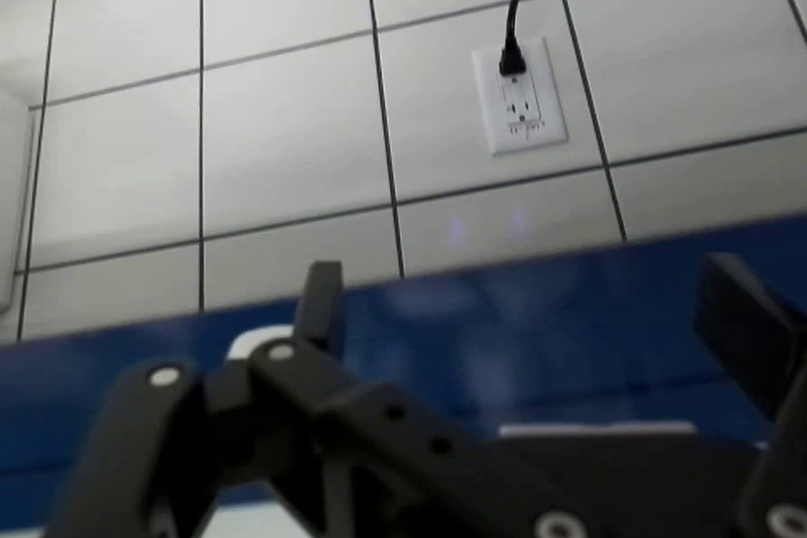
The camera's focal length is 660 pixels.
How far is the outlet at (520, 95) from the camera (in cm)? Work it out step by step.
Physical size ≈ 7.5 cm
Edge pixels: (480, 104), (556, 89)
Size in pixels = √((556 − 480)² + (104 − 89)²) = 77 px
Depth = focal length × physical size / size in pixels = 660 × 7.5 / 77 = 64.3 cm
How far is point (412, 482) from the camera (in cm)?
8.0
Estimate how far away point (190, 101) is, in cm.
73.5
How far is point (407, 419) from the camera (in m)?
0.089
